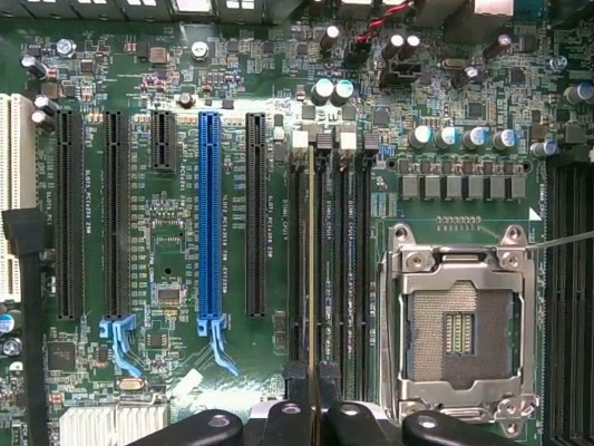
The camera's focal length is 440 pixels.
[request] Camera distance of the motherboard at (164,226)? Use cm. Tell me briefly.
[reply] The motherboard at (164,226) is at a depth of 19.6 cm.
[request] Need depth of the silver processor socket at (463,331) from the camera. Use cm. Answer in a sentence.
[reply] The camera is separated from the silver processor socket at (463,331) by 20.7 cm.
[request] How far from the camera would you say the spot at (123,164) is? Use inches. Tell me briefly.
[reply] The spot at (123,164) is at a depth of 7.6 in.
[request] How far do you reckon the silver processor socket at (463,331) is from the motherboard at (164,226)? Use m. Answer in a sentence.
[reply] As the crow flies, the silver processor socket at (463,331) to the motherboard at (164,226) is 0.147 m.
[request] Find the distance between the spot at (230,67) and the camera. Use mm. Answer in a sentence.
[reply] Seen from the camera, the spot at (230,67) lies at a depth of 199 mm.
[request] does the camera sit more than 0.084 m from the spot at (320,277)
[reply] yes
